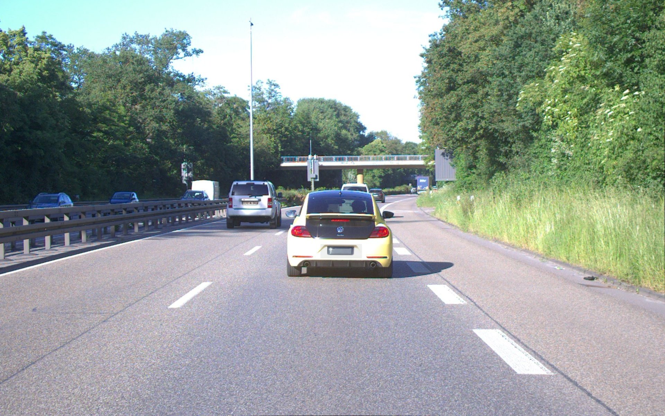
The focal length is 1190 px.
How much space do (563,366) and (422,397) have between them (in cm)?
214

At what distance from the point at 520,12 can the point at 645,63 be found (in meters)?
21.5

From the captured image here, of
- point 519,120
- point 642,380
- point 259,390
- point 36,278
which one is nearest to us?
point 259,390

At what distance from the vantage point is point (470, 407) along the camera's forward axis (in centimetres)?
832

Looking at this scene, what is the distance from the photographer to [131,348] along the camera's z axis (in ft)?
36.4

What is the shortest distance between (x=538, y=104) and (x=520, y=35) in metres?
3.64

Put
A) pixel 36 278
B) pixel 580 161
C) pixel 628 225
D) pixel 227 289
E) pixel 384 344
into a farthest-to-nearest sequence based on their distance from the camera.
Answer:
pixel 580 161, pixel 628 225, pixel 36 278, pixel 227 289, pixel 384 344

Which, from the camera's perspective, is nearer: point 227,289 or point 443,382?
point 443,382

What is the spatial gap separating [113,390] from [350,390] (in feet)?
5.84

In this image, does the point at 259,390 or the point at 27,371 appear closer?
the point at 259,390

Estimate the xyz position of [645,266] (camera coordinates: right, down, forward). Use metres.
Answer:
(4.85, 0.95, 18.26)

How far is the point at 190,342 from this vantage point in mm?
11567

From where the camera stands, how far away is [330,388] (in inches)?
356

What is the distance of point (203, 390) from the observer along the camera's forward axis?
28.9 feet

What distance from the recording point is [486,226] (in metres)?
39.3

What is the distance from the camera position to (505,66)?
50793 millimetres

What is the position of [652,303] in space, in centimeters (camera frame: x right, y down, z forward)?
(436, 133, 1605)

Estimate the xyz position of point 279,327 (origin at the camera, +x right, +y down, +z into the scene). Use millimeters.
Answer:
(-551, 1323, 12840)

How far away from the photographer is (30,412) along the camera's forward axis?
26.1 ft

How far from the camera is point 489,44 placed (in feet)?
179

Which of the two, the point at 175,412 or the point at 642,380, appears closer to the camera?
the point at 175,412

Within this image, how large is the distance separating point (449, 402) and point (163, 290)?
361 inches

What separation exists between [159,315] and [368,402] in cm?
575
